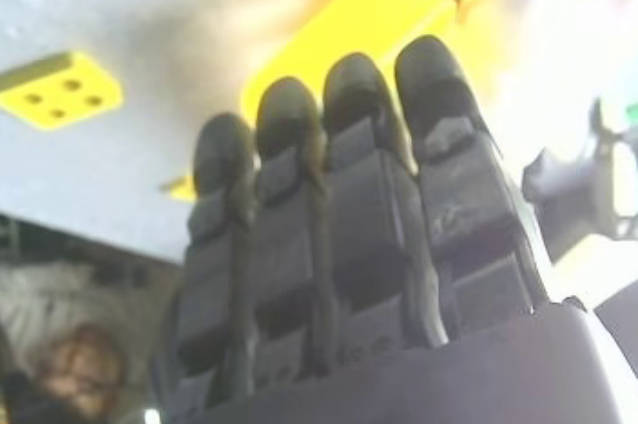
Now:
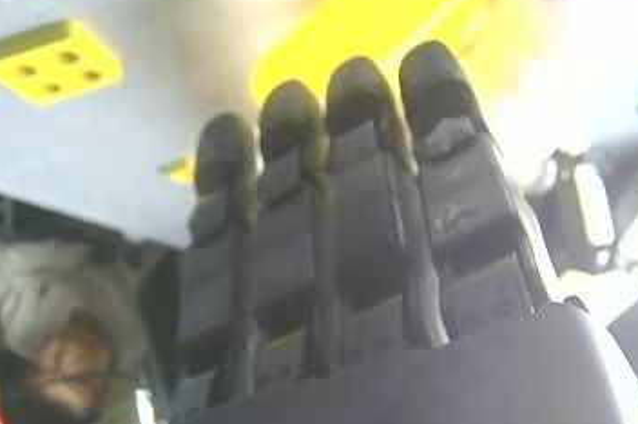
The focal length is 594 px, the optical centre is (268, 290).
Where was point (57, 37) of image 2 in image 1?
[61, 67]
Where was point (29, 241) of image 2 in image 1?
[36, 264]
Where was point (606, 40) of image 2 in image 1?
[569, 51]
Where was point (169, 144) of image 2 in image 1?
[169, 162]
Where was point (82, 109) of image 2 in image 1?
[86, 132]
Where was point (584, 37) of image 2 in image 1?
[548, 49]
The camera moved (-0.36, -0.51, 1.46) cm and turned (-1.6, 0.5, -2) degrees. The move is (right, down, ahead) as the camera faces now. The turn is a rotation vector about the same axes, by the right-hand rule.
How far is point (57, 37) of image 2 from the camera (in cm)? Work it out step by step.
In image 1: (61, 67)
Lens distortion: small
Without the rotation = (61, 67) rotated by (1.6, -0.5, 2) degrees = (61, 40)
Parallax in x = 61 - 57 = 4 px, too small to triangulate
Depth by eye: about 21.0 cm
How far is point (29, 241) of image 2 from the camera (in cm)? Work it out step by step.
In image 1: (36, 264)
Lens distortion: small
Without the rotation = (36, 264) rotated by (1.6, -0.5, 2) degrees = (31, 239)
Parallax in x = 31 - 29 = 2 px, too small to triangulate
Depth by eye: about 109.7 cm
